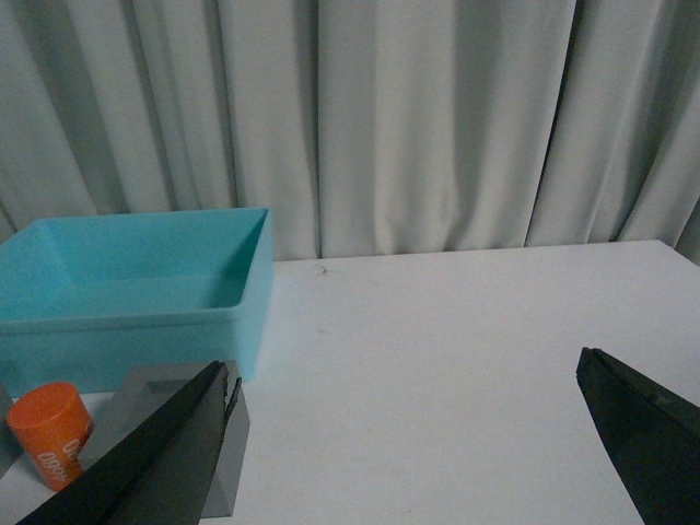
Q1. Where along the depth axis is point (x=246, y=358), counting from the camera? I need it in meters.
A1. 0.450 meters

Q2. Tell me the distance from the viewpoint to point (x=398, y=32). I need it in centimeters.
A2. 50.7 centimeters

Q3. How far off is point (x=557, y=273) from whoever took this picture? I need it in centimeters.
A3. 63.9 centimeters

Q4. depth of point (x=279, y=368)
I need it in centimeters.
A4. 48.6 centimeters

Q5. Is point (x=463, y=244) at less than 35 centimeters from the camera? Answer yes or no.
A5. No

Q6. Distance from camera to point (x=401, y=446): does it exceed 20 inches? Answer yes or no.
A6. No

